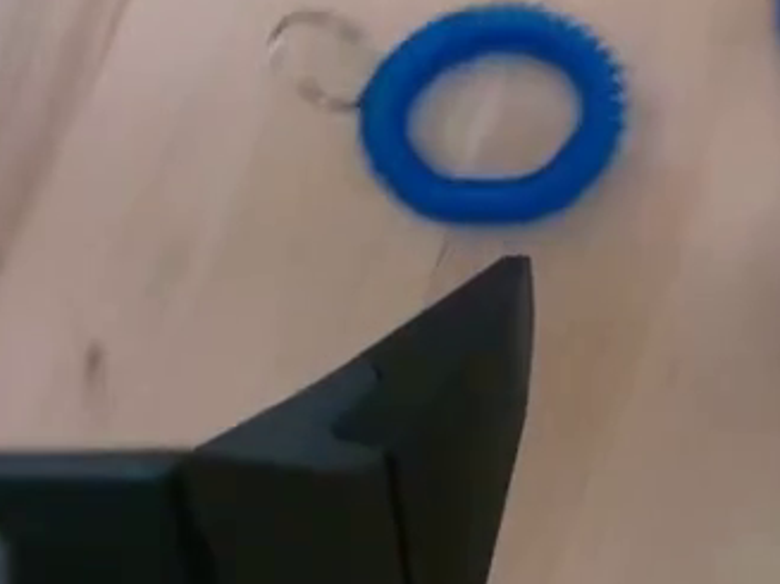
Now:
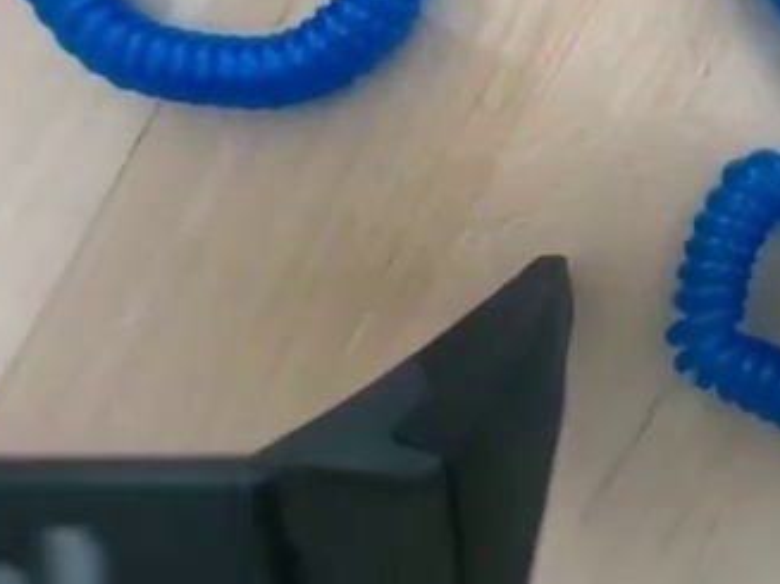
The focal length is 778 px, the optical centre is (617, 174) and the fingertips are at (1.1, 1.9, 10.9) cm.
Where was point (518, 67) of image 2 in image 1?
[687, 175]
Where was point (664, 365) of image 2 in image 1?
out of view
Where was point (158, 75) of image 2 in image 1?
[450, 208]
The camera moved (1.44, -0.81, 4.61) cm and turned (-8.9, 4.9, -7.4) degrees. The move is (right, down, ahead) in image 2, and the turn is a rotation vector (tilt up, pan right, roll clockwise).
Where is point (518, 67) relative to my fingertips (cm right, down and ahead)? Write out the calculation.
Same point in image 1: (687, 175)
Lens distortion: small
Corrected for the turn = (687, 175) rotated by (8.9, -4.9, 7.4) degrees = (628, 59)
Parallax in x = 628 − 518 = 110 px
Pixels from centre = 628 − 617 = 11 px
Depth = (focal length × move right − pixels from centre × move ahead) / parallax = (778 × 1.44 − 11 × 4.61) / 110 = (1120.32 − 50.71) / 110 = 1069.61 / 110 = 9.7 cm
Right of the camera = (x − centre x) × depth / focal length = (518 − 617) × 9.7 / 778 = -1.2 cm
Down from the camera = (y − centre y) × depth / focal length = (67 − 174) × 9.7 / 778 = -1.3 cm
Offset = (right, down, depth) − fingertips = (-1.2, -1.3, 9.7) − (1.1, 1.9, 10.9) = (-2.3, -3.2, -1.2) cm
Between the fingers? no
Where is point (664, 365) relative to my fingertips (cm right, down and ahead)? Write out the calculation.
Same point in image 1: out of view, so can't triangulate
Depth ≈ 9.9 cm
Right of the camera = (x − centre x) × depth / focal length = (664 − 617) × 9.9 / 778 = 0.6 cm
Down from the camera = (y − centre y) × depth / focal length = (365 − 174) × 9.9 / 778 = 2.4 cm
Offset = (right, down, depth) − fingertips = (0.6, 2.4, 9.9) − (1.1, 1.9, 10.9) = (-0.5, 0.5, -1.0) cm
Between the fingers? yes
